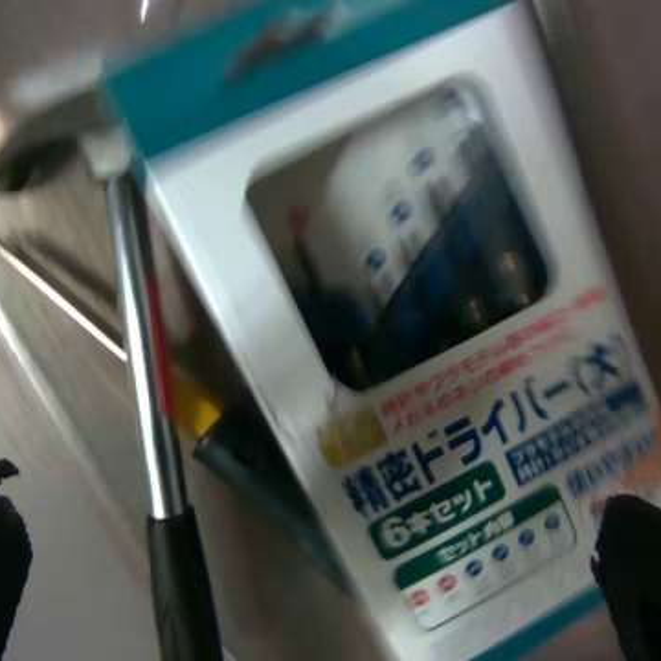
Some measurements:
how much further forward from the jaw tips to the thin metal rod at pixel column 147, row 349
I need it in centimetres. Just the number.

5.6

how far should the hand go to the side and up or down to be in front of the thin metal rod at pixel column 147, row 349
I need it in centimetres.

3.8 to the left, 0.7 up

